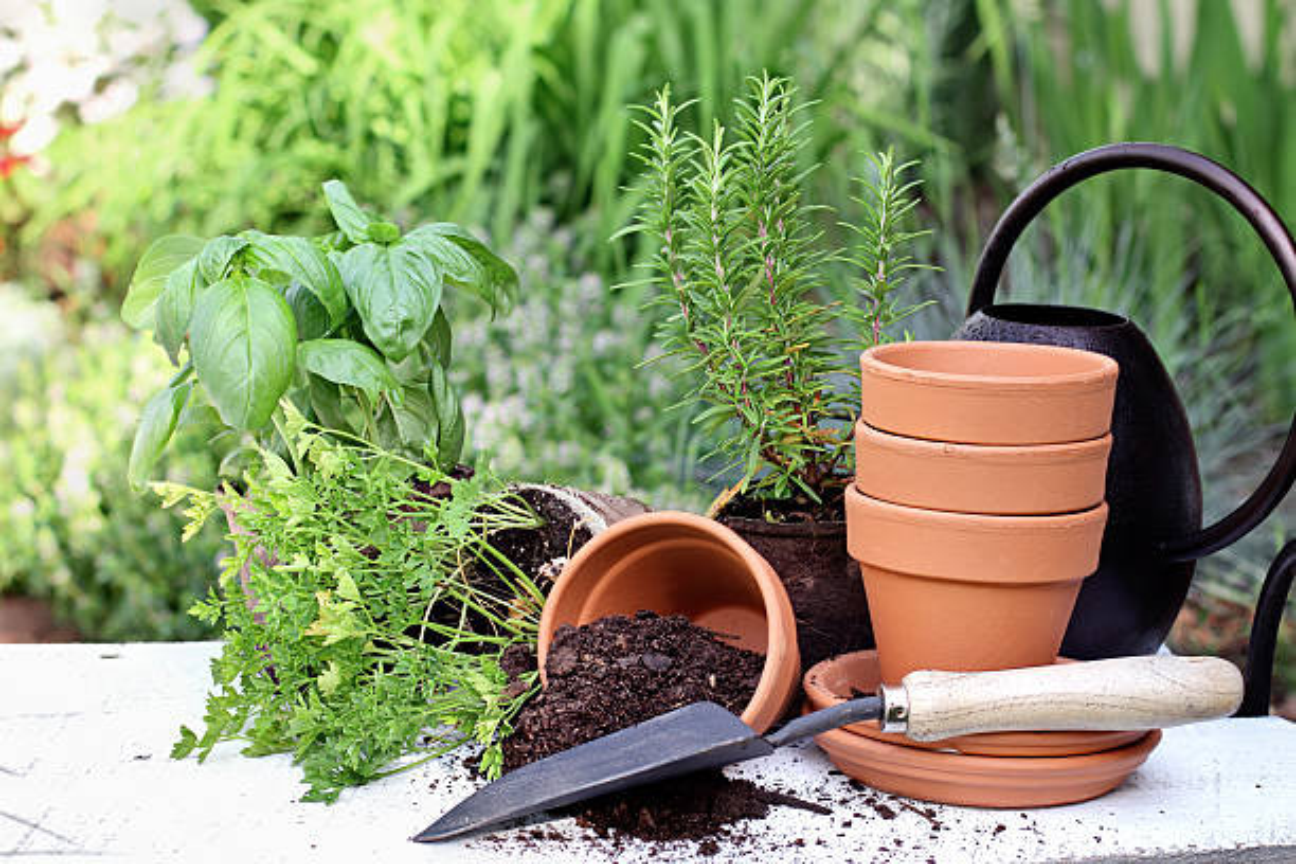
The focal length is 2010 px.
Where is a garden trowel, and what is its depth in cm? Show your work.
Position in the image: (896, 714)
Edges: (420, 835), (1233, 670)
Span in the image = √((1233 − 420)² + (835 − 670)²) = 830 px
Real span ≈ 28.9 cm
Depth = focal length × real span ÷ span in the image = 2010 × 28.9 ÷ 830 = 70.0 cm
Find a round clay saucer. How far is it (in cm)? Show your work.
Position in the image: (985, 771)
Edges: (833, 763), (1142, 763)
Span in the image = 1142 − 833 = 309 px
Real span ≈ 11.2 cm
Depth = focal length × real span ÷ span in the image = 2010 × 11.2 ÷ 309 = 72.9 cm
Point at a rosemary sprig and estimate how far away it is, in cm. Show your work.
Position in the image: (765, 286)
Edges: (748, 83), (803, 494)
Span in the image = √((803 − 748)² + (494 − 83)²) = 415 px
Real span ≈ 16.7 cm
Depth = focal length × real span ÷ span in the image = 2010 × 16.7 ÷ 415 = 80.9 cm
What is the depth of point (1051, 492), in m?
0.714
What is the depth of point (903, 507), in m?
0.726
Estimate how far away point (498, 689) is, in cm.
76.4
